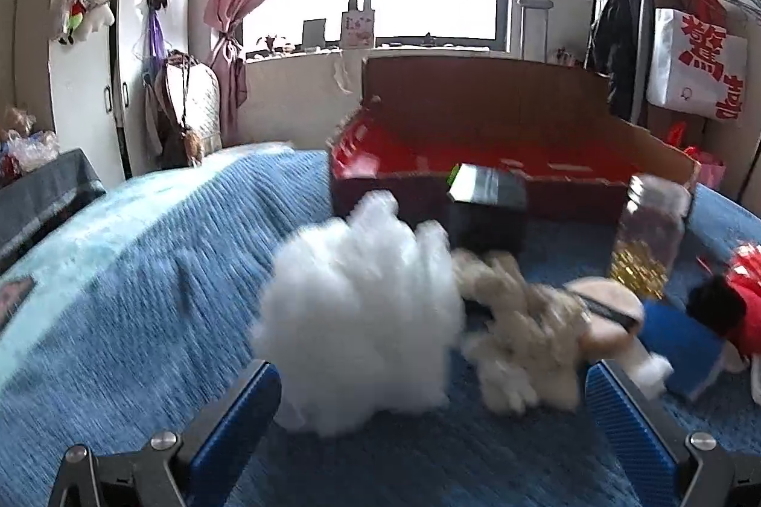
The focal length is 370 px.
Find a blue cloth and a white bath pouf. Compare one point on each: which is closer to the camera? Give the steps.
Blue cloth: at (682, 357), depth ≈ 14.8 cm
White bath pouf: at (366, 327), depth ≈ 12.8 cm
Comparison: 12.8 < 14.8
Closer: white bath pouf
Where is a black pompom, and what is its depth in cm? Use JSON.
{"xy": [716, 312], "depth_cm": 17.0}
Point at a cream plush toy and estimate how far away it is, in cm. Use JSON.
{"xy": [528, 351], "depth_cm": 15.3}
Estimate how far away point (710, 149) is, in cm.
108.4
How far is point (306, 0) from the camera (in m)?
1.82
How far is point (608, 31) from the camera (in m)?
1.01
